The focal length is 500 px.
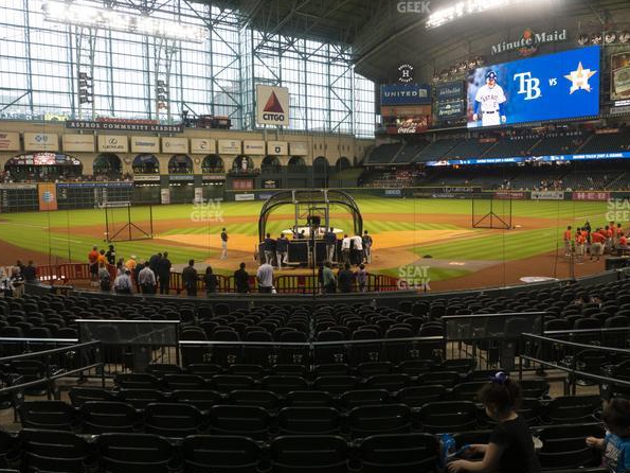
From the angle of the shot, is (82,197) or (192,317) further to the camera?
(82,197)

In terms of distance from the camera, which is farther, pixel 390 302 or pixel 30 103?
pixel 30 103

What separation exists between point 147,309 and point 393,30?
68831 millimetres

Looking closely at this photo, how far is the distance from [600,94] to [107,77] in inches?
2534

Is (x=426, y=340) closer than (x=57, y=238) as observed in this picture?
Yes

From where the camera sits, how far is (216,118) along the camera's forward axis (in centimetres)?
7632

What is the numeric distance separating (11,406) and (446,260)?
72.9 feet

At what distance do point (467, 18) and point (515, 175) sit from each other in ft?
76.4

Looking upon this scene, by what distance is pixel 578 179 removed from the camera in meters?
65.8

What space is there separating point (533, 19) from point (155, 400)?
75.1 metres

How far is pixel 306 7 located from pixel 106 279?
214ft

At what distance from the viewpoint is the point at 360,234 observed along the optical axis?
86.7 feet

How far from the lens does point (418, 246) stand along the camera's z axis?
31029mm

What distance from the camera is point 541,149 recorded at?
69460mm

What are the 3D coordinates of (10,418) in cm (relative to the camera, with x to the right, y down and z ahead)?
(-487, 290, 805)

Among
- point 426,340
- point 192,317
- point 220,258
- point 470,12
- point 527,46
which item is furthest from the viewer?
point 527,46

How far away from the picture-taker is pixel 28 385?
22.3ft

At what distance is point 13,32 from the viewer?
6198cm

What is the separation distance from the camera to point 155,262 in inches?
804

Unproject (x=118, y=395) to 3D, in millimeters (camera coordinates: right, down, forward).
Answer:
(-2633, 2116, 6744)

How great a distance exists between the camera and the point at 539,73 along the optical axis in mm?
63087

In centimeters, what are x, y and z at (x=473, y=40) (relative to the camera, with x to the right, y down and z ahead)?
(2442, -3004, 7720)

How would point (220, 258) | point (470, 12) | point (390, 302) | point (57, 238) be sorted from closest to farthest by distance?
point (390, 302), point (220, 258), point (57, 238), point (470, 12)
